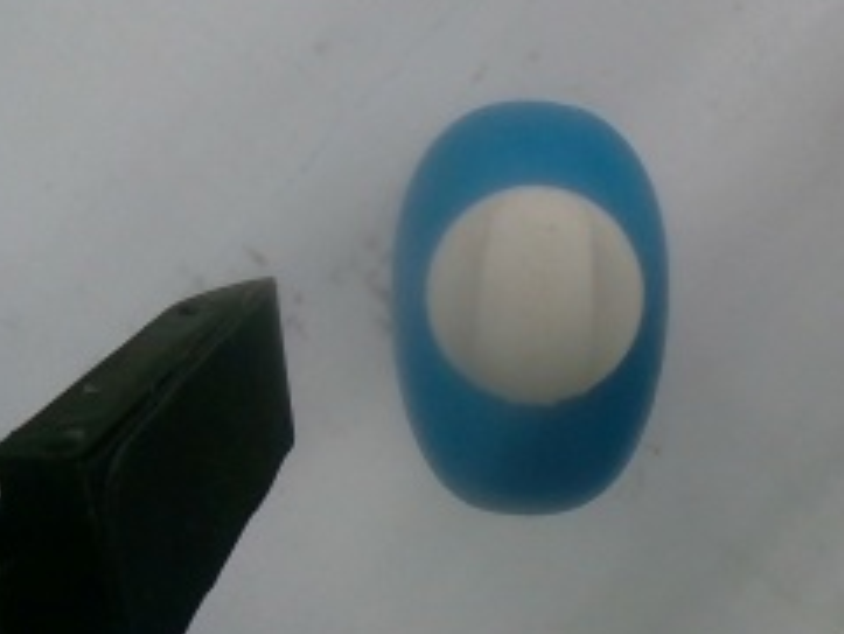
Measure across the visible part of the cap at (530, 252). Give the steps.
Real size ≈ 8.0 cm
Endpoints: (530, 103), (530, 513)
Apparent size = 513 − 103 = 410 px
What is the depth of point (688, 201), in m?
0.304
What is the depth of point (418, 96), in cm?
29.8
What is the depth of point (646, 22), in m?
0.300
